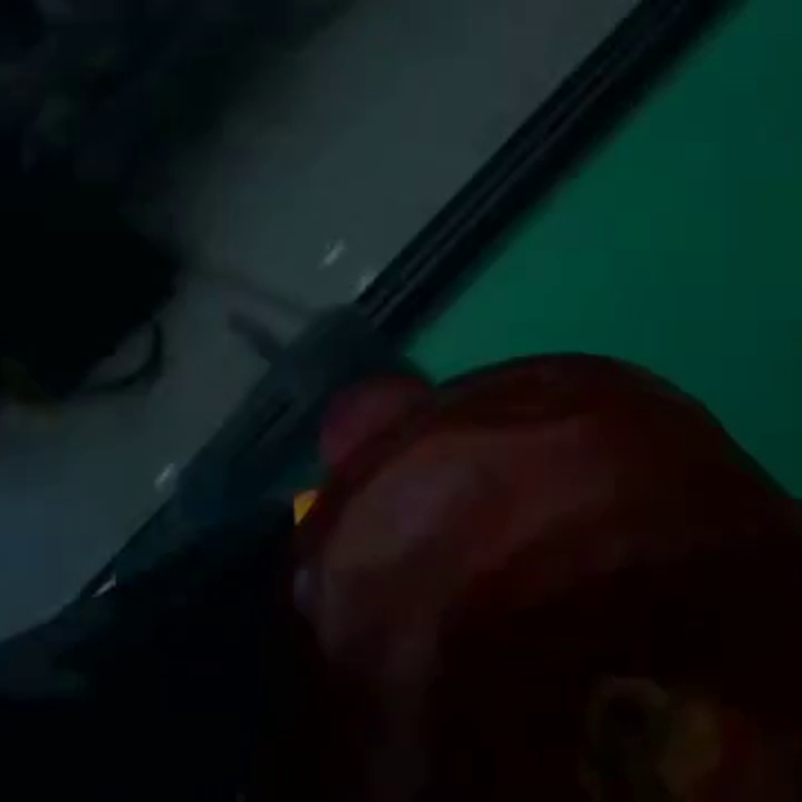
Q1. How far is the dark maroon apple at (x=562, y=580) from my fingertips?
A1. Approximately 1.4 inches.

